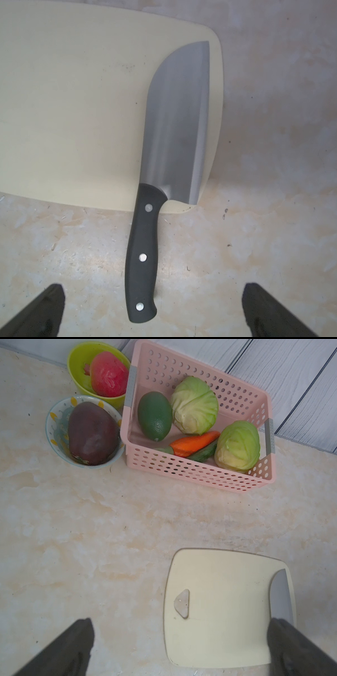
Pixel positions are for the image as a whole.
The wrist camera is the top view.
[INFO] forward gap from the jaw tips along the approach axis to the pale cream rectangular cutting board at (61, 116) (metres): 0.137
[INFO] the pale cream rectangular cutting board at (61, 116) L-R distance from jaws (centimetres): left by 9.8
